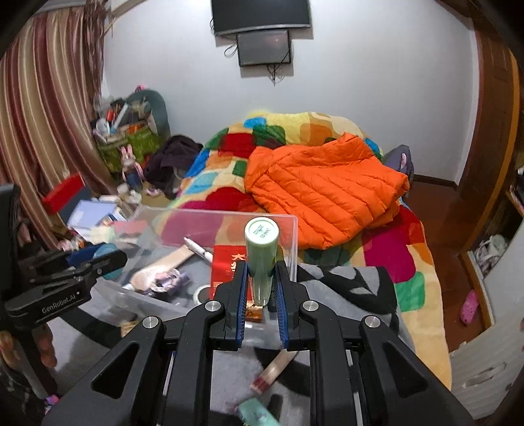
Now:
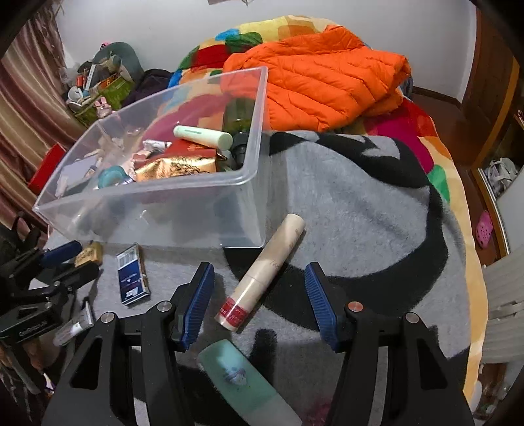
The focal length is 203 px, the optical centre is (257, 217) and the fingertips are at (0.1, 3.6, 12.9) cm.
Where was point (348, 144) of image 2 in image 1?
[342, 282]
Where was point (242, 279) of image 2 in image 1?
[267, 367]
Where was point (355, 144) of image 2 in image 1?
[346, 282]
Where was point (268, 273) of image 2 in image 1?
[283, 364]
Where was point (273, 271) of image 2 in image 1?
[285, 363]
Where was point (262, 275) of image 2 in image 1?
[279, 365]
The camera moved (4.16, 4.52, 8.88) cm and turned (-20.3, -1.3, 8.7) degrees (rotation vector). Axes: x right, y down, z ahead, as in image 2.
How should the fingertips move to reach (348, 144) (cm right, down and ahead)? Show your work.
Match in image 1: (342, 282)
Lens distortion: too large to triangulate
Depth by eye ≈ 15.7 cm
Right of the camera ≈ 8.0 cm
Down from the camera ≈ -6.4 cm
Offset = (right, down, depth) − fingertips = (8.0, -6.4, 15.7) − (0.1, 3.6, 12.9) = (7.9, -10.0, 2.8) cm
Would closing now pinch that exact spot? no
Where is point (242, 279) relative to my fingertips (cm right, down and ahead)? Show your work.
Match in image 1: (267, 367)
Lens distortion: too large to triangulate
Depth by eye ≈ 11.4 cm
Right of the camera = (x − centre x) × depth / focal length = (242 − 257) × 11.4 / 203 = -0.8 cm
Down from the camera = (y − centre y) × depth / focal length = (279 − 217) × 11.4 / 203 = 3.5 cm
Offset = (right, down, depth) − fingertips = (-0.8, 3.5, 11.4) − (0.1, 3.6, 12.9) = (-0.9, -0.1, -1.5) cm
Would closing now pinch that exact spot? yes
